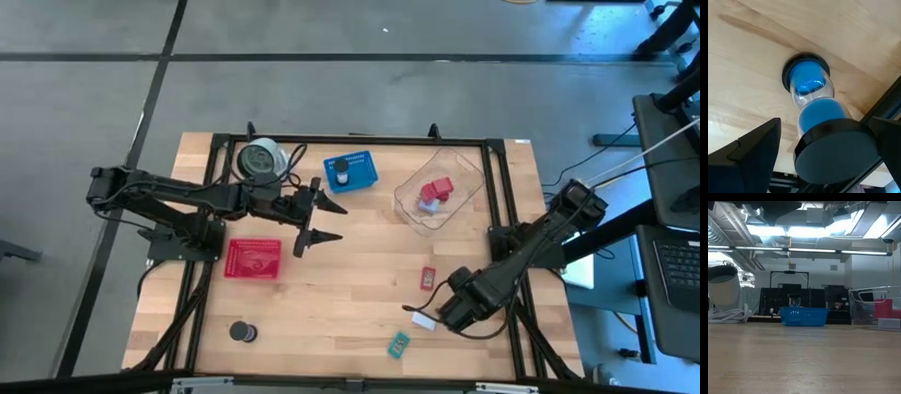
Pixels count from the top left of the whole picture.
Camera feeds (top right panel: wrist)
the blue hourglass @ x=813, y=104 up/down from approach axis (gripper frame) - up 1.5cm
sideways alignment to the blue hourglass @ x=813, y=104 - left 0.9cm
